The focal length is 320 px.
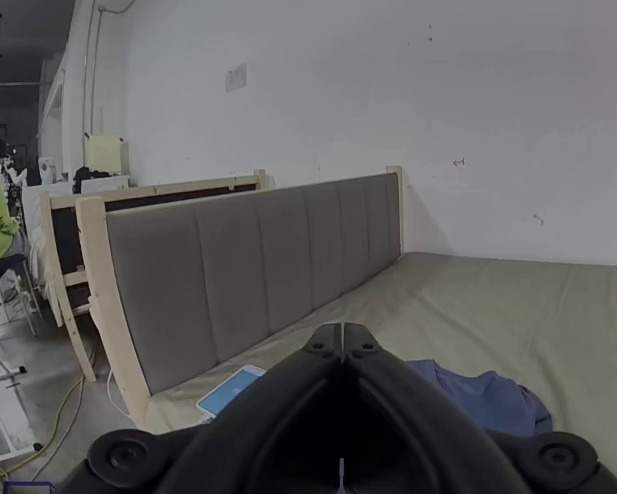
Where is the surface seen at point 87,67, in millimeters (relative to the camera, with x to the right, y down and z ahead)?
(-2934, -2108, 2986)

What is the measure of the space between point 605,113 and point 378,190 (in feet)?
3.078

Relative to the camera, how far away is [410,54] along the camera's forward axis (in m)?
1.140

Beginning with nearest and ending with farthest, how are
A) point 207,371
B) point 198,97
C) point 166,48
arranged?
point 207,371 < point 198,97 < point 166,48

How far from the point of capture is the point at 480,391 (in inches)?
18.37

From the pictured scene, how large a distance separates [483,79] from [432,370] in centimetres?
108.4

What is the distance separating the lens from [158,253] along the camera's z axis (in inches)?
20.91

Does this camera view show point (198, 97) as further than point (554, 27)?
Yes

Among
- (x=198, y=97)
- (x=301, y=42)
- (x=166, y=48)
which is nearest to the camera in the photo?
(x=301, y=42)

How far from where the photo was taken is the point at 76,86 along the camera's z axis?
9.669ft

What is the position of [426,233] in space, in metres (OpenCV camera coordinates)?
(0.514, -0.052, 1.323)

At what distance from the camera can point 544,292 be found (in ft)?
2.558

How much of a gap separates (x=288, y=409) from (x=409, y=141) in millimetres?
1359

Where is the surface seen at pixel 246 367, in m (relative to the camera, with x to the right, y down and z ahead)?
(-0.130, 0.253, 0.635)

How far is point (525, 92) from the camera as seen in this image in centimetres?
89.6

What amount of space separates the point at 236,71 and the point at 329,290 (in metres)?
1.645

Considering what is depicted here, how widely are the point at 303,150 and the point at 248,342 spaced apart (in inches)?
46.35

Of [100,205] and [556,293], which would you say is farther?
[556,293]

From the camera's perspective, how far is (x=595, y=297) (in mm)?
662

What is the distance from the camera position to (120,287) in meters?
0.480

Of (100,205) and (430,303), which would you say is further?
(430,303)

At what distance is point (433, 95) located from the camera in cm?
113.4

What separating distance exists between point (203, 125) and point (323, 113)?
3.689ft
